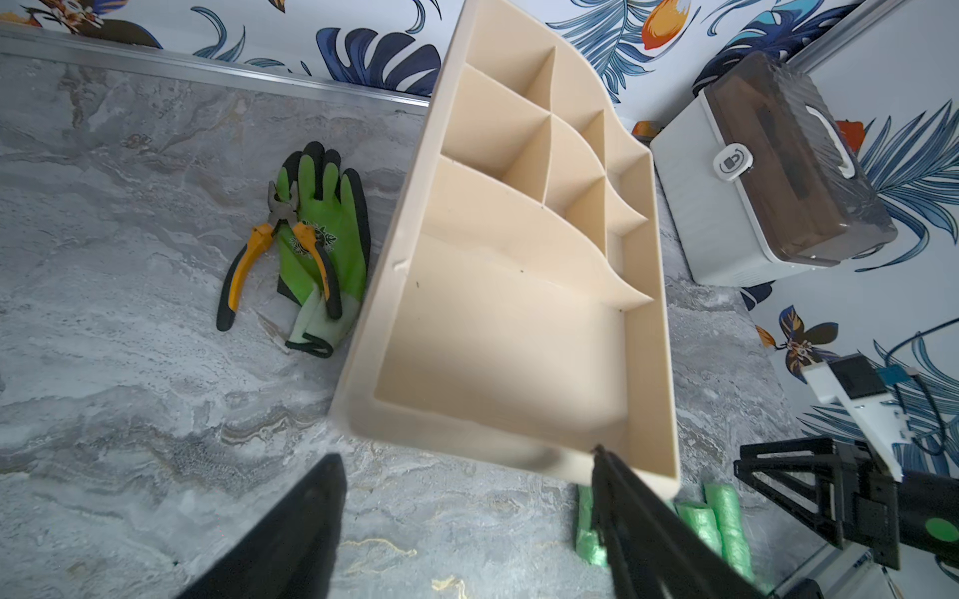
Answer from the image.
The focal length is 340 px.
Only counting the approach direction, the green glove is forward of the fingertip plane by 12.6 in.
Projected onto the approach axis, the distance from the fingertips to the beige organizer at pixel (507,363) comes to 2.7 in.
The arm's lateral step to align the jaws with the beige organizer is 0.7 in to the right.
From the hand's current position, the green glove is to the left.
